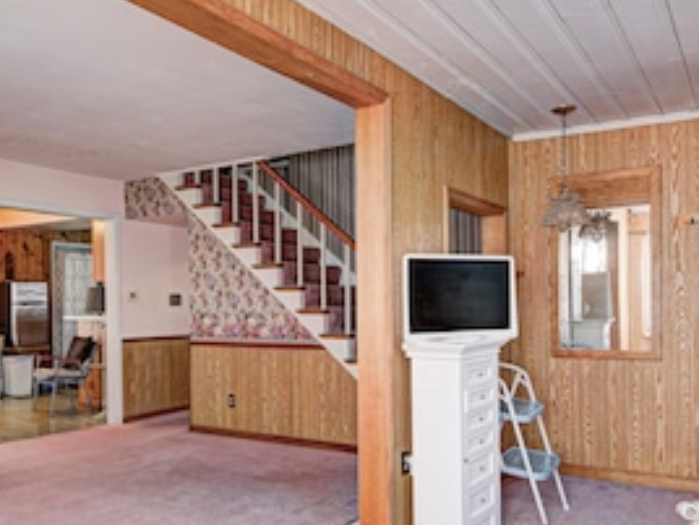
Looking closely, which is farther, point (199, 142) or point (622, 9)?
point (199, 142)

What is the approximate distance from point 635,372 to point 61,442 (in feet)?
15.7

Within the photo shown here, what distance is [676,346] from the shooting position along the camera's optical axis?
4760mm

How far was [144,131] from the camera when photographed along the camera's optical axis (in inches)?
206

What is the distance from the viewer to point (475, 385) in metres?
3.55

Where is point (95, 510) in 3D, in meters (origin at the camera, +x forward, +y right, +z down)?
(4.09, -1.53, 1.49)

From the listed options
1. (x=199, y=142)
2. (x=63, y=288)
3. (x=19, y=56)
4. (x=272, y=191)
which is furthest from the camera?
(x=63, y=288)

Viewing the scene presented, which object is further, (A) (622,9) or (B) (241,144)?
(B) (241,144)

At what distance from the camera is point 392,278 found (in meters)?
3.54

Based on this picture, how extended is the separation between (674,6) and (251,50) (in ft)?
5.82

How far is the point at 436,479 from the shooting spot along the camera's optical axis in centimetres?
338

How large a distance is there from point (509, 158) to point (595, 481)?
7.72ft

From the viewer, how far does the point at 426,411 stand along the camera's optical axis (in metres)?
3.45

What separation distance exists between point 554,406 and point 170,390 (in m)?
4.45

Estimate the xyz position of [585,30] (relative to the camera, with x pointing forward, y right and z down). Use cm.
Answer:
(334, 106, -104)

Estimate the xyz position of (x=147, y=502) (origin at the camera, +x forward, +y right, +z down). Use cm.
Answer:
(427, -127, 150)

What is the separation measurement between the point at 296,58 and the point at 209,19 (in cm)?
49

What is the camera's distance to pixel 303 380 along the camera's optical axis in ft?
20.3

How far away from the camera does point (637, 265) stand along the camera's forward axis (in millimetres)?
5008

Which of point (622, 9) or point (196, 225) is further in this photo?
point (196, 225)

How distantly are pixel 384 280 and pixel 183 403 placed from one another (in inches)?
205

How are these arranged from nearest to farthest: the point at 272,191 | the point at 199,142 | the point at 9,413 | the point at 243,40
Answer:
the point at 243,40, the point at 199,142, the point at 272,191, the point at 9,413

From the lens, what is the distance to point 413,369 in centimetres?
352
